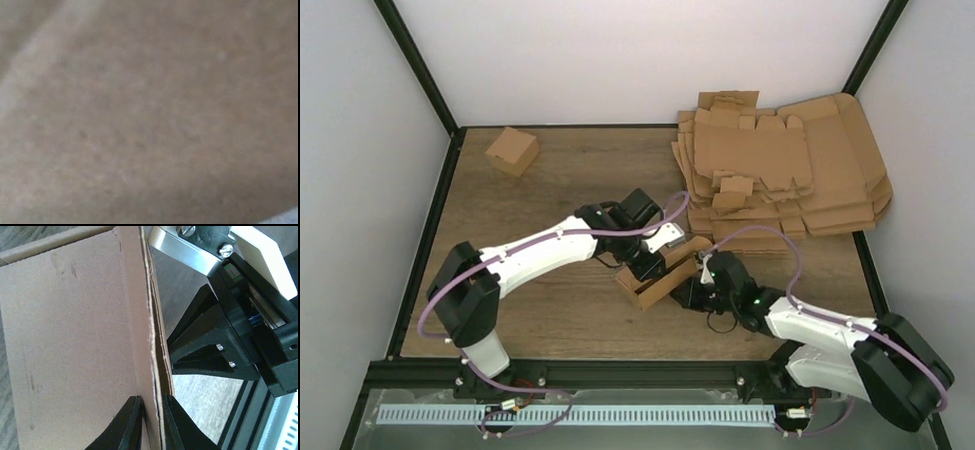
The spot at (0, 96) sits 4.1 centimetres from the camera.
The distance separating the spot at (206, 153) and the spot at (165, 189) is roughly 0.8 centimetres.
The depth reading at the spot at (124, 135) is 4.6 centimetres.
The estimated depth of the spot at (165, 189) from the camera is 5.5 centimetres.
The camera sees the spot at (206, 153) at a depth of 5.0 centimetres.
